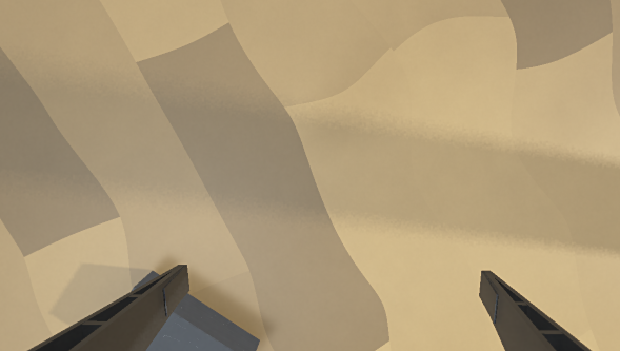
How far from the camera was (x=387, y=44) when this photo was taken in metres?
0.239

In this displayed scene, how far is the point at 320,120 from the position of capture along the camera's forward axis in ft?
0.816

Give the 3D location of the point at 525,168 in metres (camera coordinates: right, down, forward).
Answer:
(0.123, -0.004, 0.242)

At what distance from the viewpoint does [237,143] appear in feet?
0.838

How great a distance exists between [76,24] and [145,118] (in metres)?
0.057

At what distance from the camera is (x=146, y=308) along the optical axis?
13.7cm

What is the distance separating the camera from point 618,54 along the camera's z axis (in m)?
0.228

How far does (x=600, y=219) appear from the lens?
0.243 m

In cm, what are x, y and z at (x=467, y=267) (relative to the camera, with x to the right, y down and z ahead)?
(9.5, 5.5, 25.5)

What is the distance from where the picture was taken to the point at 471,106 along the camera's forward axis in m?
0.240

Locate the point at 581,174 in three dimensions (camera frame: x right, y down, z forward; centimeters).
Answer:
(15.5, -0.1, 24.0)

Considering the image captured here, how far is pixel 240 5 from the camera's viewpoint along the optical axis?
0.796 feet

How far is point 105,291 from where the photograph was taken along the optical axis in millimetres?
278

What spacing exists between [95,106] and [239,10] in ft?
0.312
